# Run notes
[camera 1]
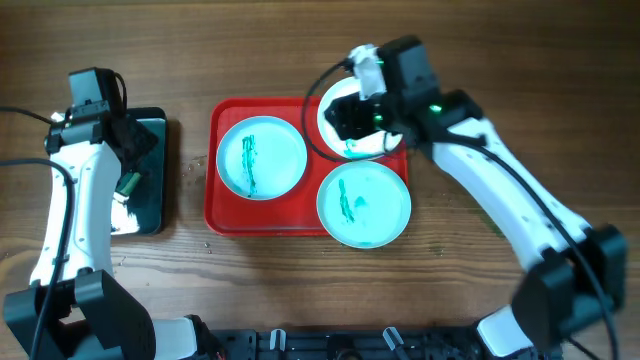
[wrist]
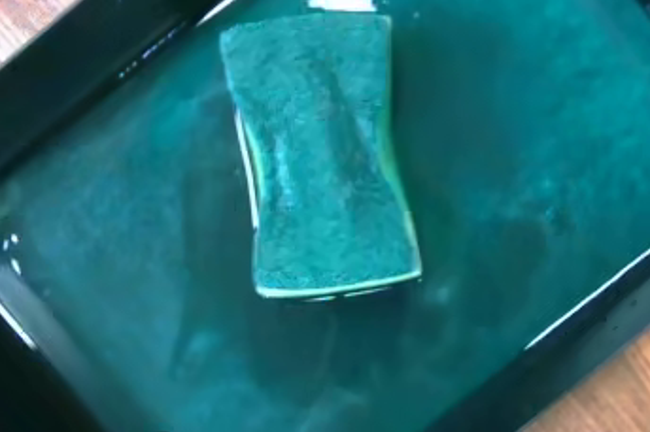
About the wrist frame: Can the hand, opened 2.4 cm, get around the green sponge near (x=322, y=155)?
No.
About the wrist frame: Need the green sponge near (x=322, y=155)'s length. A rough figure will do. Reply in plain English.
Around 9 cm long.
